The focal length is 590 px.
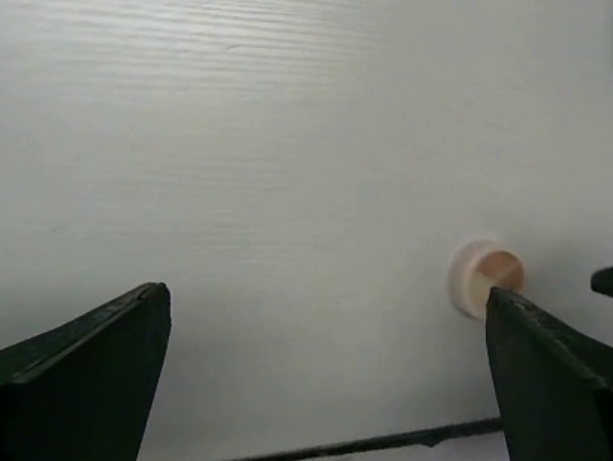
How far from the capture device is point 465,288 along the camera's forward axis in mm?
353

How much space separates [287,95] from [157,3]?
0.255 ft

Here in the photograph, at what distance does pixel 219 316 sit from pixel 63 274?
0.08 m

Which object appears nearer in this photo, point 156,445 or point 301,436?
point 156,445

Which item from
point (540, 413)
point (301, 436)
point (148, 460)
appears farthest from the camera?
point (301, 436)

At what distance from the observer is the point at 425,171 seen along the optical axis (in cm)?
34.9

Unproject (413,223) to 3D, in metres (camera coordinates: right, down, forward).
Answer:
(0.065, -0.004, 0.351)

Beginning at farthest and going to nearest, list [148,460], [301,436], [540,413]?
[301,436] → [148,460] → [540,413]

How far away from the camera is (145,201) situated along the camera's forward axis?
11.89 inches

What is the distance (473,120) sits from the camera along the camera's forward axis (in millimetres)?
355

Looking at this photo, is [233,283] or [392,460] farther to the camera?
[392,460]

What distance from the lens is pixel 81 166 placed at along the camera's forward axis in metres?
0.29

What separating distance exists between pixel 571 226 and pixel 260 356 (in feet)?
0.75

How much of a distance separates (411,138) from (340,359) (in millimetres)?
138

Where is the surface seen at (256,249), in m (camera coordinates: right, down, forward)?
(-0.027, 0.010, 0.324)

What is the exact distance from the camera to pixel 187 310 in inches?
12.46

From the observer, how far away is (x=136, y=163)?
0.30 metres

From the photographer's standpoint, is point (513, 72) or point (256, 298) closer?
point (256, 298)

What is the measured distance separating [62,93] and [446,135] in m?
0.21

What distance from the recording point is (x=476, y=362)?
38.1 centimetres

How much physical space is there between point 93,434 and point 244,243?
0.703 ft

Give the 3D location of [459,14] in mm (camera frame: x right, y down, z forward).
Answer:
(91, -128, 342)

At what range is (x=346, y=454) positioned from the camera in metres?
0.35
